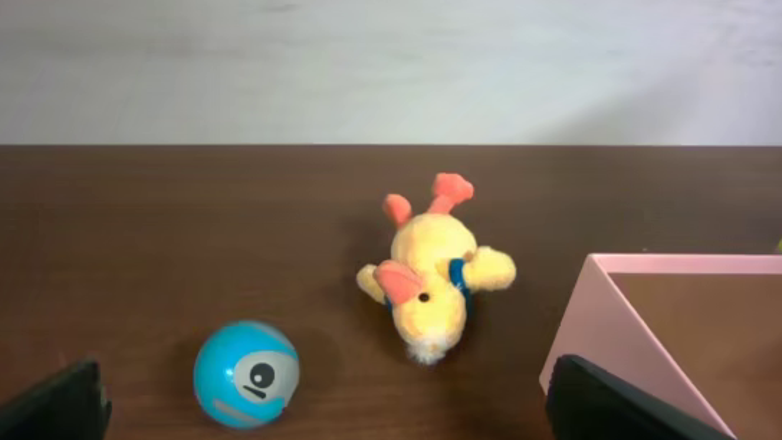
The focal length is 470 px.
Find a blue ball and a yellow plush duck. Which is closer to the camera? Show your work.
Blue ball: at (246, 370), depth ≈ 24.0 cm
Yellow plush duck: at (424, 282), depth ≈ 31.3 cm
Compare the depths: 24.0 < 31.3
Closer: blue ball
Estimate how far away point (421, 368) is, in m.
0.31
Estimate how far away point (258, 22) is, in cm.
54.0
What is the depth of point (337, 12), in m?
0.54
